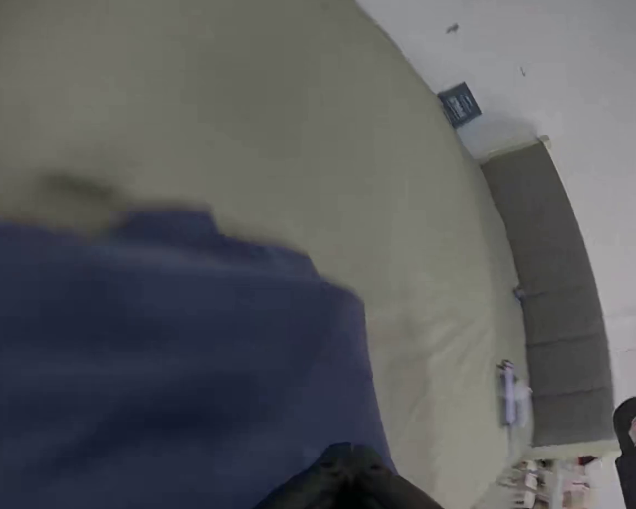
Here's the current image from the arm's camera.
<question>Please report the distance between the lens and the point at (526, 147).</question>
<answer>105.6 centimeters.</answer>
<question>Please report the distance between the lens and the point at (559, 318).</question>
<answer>74.0 centimeters.</answer>
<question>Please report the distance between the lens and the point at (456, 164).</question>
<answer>71.8 centimeters.</answer>
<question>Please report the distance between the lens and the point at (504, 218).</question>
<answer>99.3 centimeters.</answer>
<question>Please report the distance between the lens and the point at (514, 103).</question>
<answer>95.8 centimeters.</answer>
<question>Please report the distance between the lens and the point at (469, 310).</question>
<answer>46.0 centimeters.</answer>
